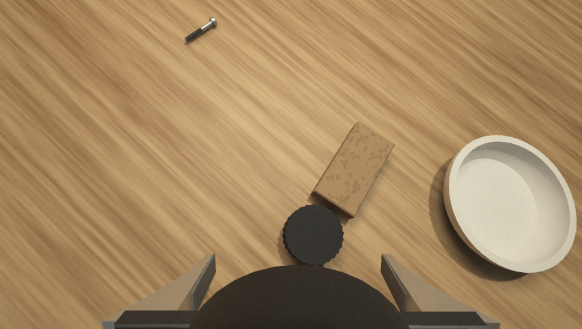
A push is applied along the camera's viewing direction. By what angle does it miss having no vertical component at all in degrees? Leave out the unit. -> 72
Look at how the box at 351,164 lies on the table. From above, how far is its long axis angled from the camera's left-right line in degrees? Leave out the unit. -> 57
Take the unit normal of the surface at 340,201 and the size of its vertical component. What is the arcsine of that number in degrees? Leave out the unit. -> 88
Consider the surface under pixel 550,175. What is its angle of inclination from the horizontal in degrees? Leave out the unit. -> 79
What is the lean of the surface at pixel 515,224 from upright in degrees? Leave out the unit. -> 90
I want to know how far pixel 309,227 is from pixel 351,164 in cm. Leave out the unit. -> 4.4
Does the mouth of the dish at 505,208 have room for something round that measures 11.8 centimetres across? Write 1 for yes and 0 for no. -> 0
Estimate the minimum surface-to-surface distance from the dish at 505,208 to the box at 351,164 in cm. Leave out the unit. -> 3.4
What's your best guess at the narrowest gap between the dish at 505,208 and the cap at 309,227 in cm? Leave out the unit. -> 6.3
